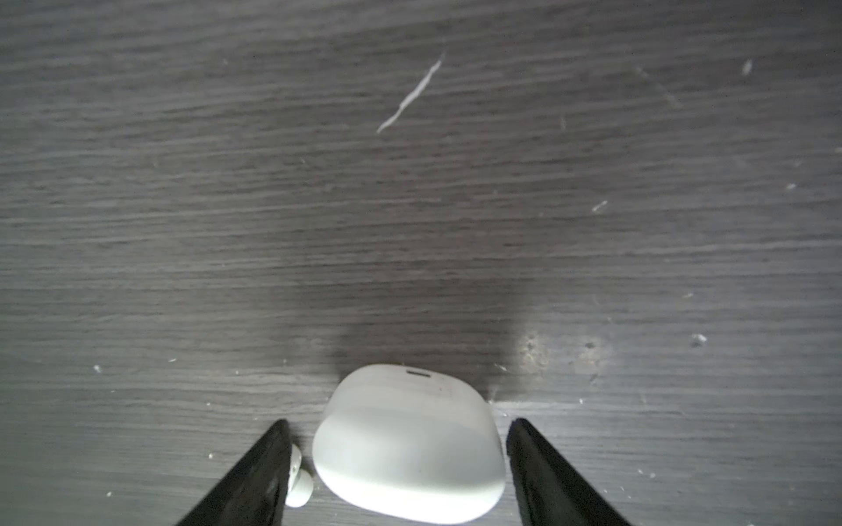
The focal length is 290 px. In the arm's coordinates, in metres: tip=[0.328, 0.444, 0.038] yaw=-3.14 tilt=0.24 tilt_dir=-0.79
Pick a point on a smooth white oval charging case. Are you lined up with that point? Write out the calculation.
Smooth white oval charging case: at (408, 444)
Where the gripper would land: (398, 434)
Error right in the picture ≈ 0.004 m
Error up in the picture ≈ 0.005 m (measured parallel to the ground, though from here the point appears below the landing spot)
Picture right, in the arm's axes = (cos(yaw), sin(yaw)) = (cos(-3.14), sin(-3.14)) = (-1.000, -0.002)
Picture up, in the arm's axes = (-sin(yaw), cos(yaw)) = (0.002, -1.000)
Move = error right × picture right + error up × picture up = 0.004 × (-1.000, -0.002) + 0.005 × (0.002, -1.000) = (-0.004, -0.005) m
New position = tip + move = (0.328, 0.444) + (-0.004, -0.005) = (0.324, 0.439) m
Distance to move = √((-0.004)² + (-0.005)²) = 0.006 m
Lined up (within 0.02 m)? 0.006 < 0.02, so yes
